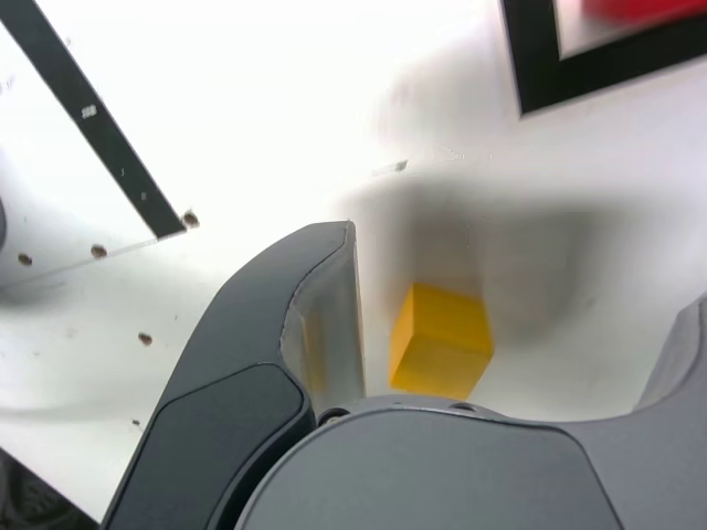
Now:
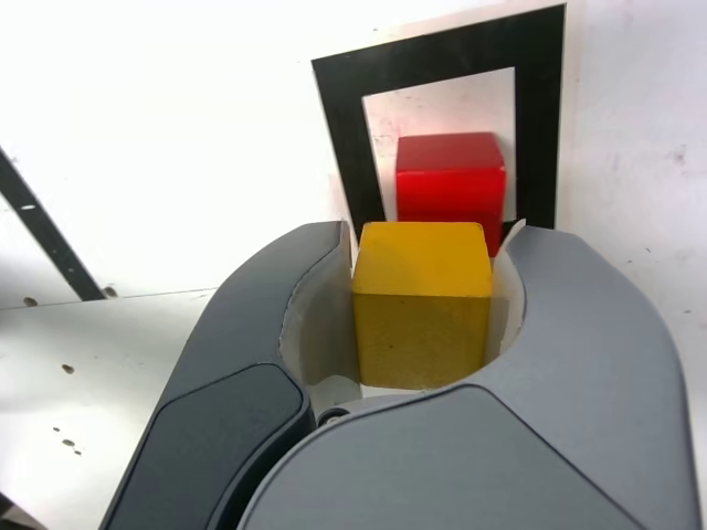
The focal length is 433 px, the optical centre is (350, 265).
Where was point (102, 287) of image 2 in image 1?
[180, 214]
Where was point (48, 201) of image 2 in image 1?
[112, 98]
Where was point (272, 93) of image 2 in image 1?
out of view
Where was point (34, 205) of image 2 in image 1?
[97, 108]
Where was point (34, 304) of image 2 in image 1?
[103, 254]
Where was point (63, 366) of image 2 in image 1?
[139, 335]
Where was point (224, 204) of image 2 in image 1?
[336, 56]
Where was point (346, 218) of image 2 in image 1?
[501, 45]
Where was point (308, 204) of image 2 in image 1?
[450, 33]
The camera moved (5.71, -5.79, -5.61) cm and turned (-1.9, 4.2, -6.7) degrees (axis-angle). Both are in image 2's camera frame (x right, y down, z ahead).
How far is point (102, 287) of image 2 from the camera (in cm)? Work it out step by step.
Same point in image 1: (180, 214)
Lens distortion: small
Without the rotation = (180, 214) rotated by (1.9, -4.2, 6.7) degrees = (150, 175)
Parallax in y = 175 - 287 = -112 px
Pixels from centre = 175 - 265 = -90 px
Depth = (focal length × move down - pixels from centre × move ahead) / parallax = (433 × (-5.79) - (-90) × (-5.61)) / (-112) = (-2507.07 - 504.9) / (-112) = -3011.97 / (-112) = 26.9 cm
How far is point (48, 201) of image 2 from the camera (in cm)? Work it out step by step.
Same point in image 1: (112, 98)
Lens distortion: small
Without the rotation = (112, 98) rotated by (1.9, -4.2, 6.7) degrees = (89, 43)
Parallax in y = 43 - 201 = -158 px
Pixels from centre = 43 - 265 = -222 px
Depth = (focal length × move down - pixels from centre × move ahead) / parallax = (433 × (-5.79) - (-222) × (-5.61)) / (-158) = (-2507.07 - 1245.42) / (-158) = -3752.49 / (-158) = 23.7 cm
